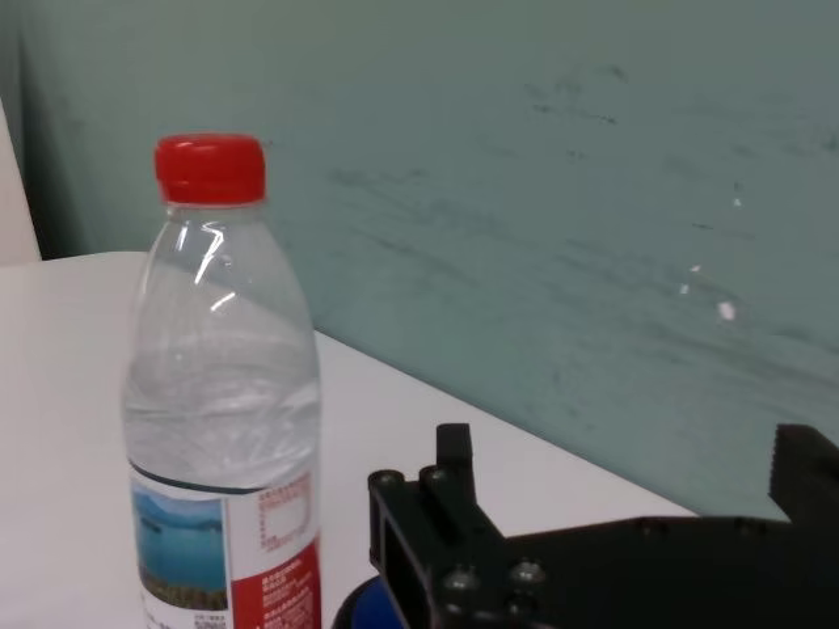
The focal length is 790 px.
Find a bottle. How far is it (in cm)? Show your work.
Location: (222, 418)
Edges: (125, 381), (319, 381)
Span in the image = 319 - 125 = 194 px
Actual span ≈ 6.0 cm
Distance from the camera = focal length * actual span / span in the image = 790 * 6.0 / 194 = 24.4 cm
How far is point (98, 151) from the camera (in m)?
1.01
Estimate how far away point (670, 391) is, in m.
0.47
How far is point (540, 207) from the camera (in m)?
0.51
